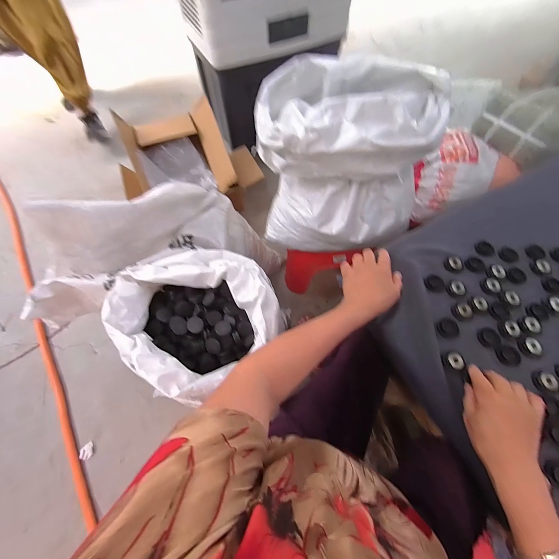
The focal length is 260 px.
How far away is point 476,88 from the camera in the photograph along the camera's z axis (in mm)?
1063

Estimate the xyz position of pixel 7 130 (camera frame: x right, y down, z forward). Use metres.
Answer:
(-1.503, -0.823, 1.465)

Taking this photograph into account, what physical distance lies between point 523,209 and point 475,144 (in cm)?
27.3

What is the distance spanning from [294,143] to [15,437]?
1.132 metres

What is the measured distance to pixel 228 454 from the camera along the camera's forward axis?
20.9cm

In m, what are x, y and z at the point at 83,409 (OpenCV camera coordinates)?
(-0.616, 0.407, 0.831)

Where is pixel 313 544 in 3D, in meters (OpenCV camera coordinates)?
(0.023, 0.174, 0.174)

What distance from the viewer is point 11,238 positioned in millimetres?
1127

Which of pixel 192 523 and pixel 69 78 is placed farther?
pixel 69 78

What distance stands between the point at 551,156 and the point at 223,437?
114.1 centimetres

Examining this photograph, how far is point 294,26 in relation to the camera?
3.088ft

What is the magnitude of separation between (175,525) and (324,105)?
0.635 metres

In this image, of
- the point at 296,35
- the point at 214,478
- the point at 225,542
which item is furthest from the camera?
the point at 296,35

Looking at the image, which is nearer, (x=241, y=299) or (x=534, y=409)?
(x=534, y=409)

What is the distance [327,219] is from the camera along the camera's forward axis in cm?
67.0

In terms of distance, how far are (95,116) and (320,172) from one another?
1.345 meters

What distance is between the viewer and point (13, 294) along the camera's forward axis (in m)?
1.017

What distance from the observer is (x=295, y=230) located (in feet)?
2.427

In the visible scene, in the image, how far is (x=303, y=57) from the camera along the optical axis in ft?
1.921

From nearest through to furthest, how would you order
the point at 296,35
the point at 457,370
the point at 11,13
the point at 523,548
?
the point at 523,548 → the point at 457,370 → the point at 296,35 → the point at 11,13

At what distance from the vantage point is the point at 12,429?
0.797 meters

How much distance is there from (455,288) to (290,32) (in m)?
1.057

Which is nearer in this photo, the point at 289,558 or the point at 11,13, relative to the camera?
the point at 289,558
